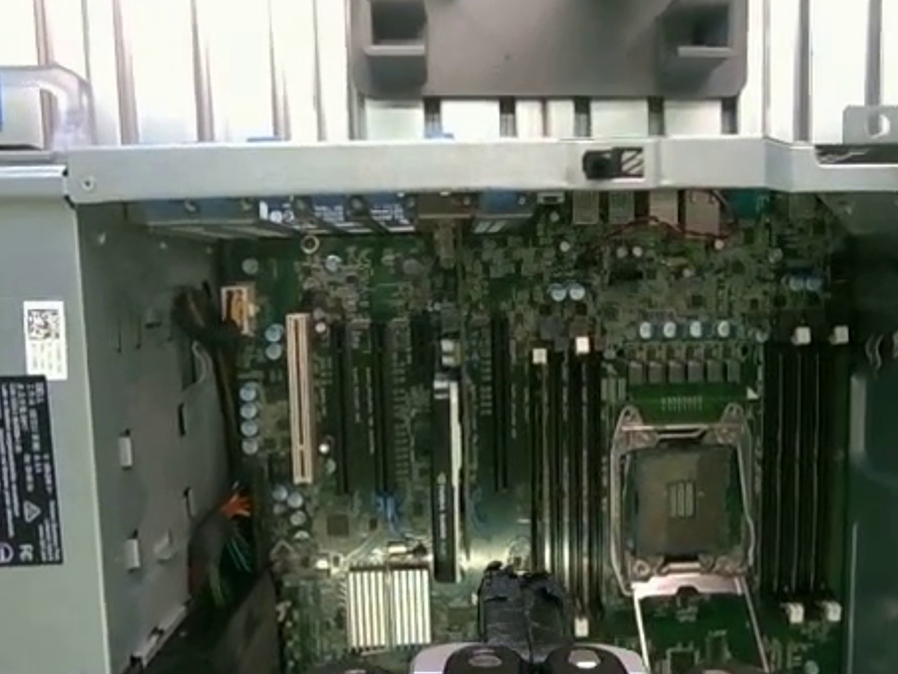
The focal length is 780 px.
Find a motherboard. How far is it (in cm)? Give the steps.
Location: (577, 389)
Opposite edges: (239, 428), (843, 443)
Apparent size = √((843 − 239)² + (443 − 428)²) = 604 px
Physical size ≈ 31.7 cm
Distance from the camera = focal length × physical size / apparent size = 780 × 31.7 / 604 = 40.9 cm
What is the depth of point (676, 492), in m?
0.41
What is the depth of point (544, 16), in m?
0.40
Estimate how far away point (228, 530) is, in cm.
36.0
